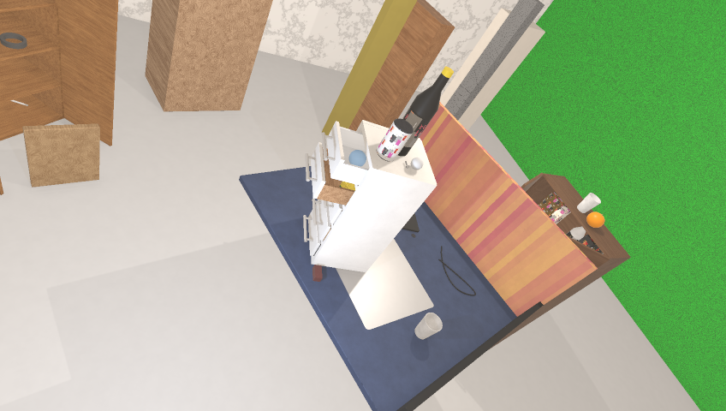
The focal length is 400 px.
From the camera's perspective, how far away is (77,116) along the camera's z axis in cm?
238.8

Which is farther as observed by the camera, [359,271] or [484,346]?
[359,271]

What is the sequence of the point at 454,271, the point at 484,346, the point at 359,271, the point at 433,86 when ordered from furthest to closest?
the point at 454,271 > the point at 359,271 > the point at 484,346 > the point at 433,86

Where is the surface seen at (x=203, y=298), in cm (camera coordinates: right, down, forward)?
(-83.3, 48.5, 208.2)

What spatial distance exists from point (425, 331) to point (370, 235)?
0.411 meters

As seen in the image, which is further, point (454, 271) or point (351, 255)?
point (454, 271)

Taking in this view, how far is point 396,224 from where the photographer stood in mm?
1389

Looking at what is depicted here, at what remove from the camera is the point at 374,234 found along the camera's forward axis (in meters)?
1.413

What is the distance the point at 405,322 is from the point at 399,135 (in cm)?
74.1

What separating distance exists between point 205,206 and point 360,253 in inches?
54.44

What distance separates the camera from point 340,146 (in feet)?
3.954

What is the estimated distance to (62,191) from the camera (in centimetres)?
212.6

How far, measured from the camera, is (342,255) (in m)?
1.486

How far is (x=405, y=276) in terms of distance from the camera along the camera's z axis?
1674mm

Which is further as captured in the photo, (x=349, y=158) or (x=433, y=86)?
(x=349, y=158)

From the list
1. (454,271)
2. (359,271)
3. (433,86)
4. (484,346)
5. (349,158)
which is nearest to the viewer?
(433,86)

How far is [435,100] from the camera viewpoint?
3.799 feet

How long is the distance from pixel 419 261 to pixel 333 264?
443mm

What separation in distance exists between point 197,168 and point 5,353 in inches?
54.46

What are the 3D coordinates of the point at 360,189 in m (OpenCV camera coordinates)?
(-0.009, -0.049, 1.234)

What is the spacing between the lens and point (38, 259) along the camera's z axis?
1.858 m

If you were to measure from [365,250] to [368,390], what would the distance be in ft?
1.550

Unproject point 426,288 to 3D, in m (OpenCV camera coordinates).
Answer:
(0.269, 0.352, 1.684)
